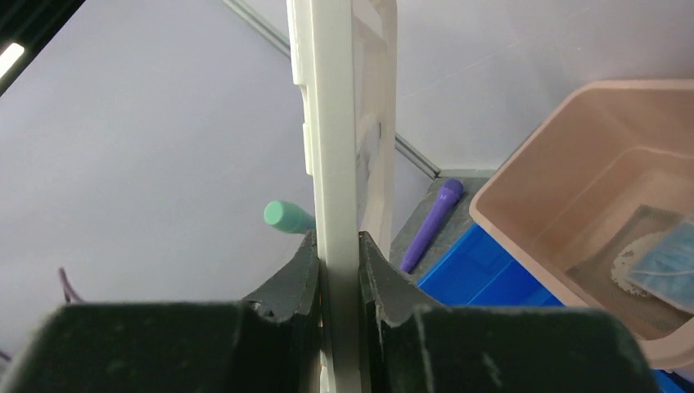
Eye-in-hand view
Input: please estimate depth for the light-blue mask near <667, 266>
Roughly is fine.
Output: 14 inches.
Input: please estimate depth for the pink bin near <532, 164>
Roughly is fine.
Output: 18 inches.
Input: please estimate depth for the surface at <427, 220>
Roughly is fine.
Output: 31 inches.
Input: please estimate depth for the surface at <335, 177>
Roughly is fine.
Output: 4 inches.
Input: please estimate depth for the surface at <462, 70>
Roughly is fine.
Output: 22 inches.
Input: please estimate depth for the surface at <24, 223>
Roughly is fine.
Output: 31 inches.
